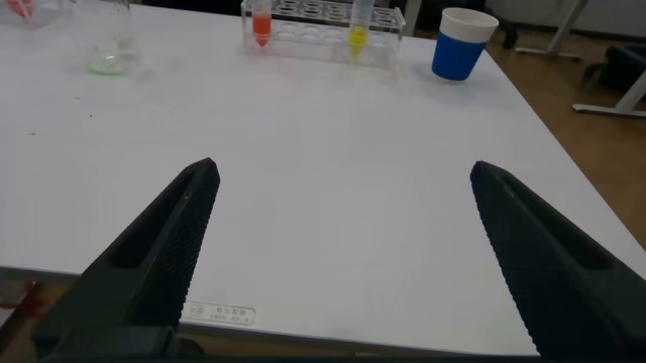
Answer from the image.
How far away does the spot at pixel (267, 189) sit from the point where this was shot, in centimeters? Approximately 31.0 cm.
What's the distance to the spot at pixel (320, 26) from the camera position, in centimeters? Approximately 57.3 cm.
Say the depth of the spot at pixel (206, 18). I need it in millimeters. Approximately 604 mm.
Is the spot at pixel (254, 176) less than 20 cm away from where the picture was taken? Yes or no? No.
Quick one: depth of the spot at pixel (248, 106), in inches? Approximately 16.1 in.
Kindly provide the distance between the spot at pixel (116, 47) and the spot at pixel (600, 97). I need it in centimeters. Approximately 286.7 cm.
